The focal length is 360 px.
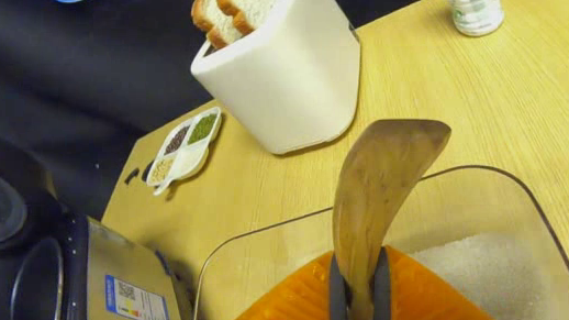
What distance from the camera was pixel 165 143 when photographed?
0.646 meters

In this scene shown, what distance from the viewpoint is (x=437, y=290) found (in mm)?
105

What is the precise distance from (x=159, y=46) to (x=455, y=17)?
55.5 centimetres

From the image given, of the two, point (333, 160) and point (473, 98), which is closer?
point (473, 98)

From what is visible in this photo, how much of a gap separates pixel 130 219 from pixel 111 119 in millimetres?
306

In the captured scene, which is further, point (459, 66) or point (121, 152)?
point (121, 152)

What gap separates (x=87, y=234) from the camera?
0.915 ft

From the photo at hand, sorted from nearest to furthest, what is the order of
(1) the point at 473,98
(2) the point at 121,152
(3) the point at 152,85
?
1. (1) the point at 473,98
2. (3) the point at 152,85
3. (2) the point at 121,152

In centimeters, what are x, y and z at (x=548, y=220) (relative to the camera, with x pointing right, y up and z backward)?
(17.9, -5.9, -19.5)

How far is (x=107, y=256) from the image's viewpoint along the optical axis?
277 mm

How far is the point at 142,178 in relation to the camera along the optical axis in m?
0.650

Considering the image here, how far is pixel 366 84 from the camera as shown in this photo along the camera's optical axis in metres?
0.421

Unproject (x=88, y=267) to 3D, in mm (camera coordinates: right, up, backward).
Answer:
(-165, -107, -246)

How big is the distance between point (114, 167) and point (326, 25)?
0.741 metres

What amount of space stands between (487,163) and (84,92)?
2.557 feet

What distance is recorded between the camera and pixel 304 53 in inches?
12.53

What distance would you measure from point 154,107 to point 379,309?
750 mm

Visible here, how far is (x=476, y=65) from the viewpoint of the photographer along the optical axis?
32.3 cm

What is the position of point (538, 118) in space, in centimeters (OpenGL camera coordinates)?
(21.4, 3.2, -24.2)

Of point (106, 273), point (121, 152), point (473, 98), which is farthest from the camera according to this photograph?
point (121, 152)

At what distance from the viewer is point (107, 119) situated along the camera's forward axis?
758mm

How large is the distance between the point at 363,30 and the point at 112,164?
2.392 ft

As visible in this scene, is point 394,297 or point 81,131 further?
point 81,131
